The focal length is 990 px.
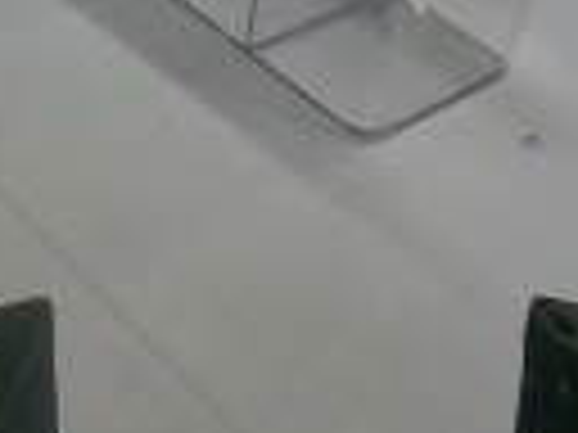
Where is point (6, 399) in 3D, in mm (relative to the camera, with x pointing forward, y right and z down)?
(78, -23, 15)

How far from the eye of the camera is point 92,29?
0.845ft

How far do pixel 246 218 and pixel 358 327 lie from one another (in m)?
0.036

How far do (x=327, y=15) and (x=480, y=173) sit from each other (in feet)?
0.169

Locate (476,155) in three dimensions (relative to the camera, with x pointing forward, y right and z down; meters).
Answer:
(0.243, 0.044, -0.014)

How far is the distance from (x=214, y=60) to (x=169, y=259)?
0.232ft

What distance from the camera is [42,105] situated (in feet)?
0.762

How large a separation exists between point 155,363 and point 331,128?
0.085m

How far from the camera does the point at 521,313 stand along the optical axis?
208mm

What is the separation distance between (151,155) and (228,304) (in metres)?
0.047

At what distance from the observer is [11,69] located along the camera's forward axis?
0.789ft

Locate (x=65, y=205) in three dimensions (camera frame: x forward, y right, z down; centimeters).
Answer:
(21.0, -4.8, -0.2)

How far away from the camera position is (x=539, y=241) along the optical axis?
8.86 inches

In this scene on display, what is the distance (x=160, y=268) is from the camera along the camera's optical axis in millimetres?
201

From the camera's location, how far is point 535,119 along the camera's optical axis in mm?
257

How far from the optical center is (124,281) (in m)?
0.197

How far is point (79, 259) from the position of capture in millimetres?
200

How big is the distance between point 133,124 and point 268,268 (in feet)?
0.175
